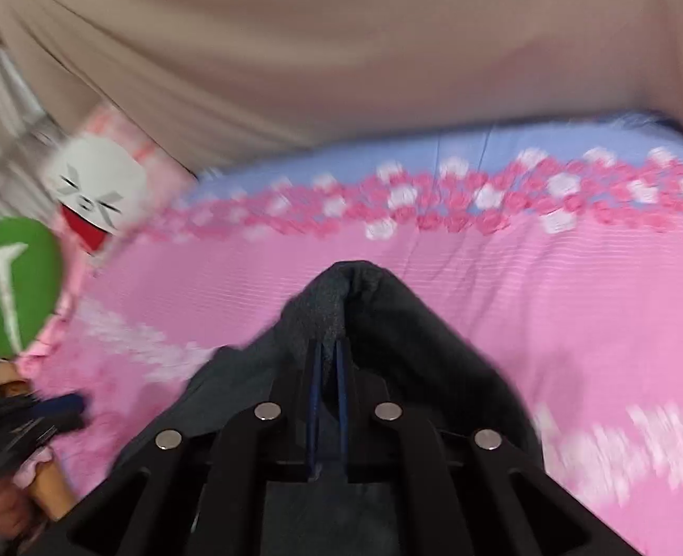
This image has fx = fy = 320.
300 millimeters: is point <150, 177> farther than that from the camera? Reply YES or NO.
YES.
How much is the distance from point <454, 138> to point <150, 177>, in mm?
699 millimeters.
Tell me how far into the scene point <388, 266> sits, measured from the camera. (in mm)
296 millimeters.
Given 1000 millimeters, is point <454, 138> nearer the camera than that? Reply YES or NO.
YES.
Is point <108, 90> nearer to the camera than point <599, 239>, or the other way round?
Point <599, 239>.
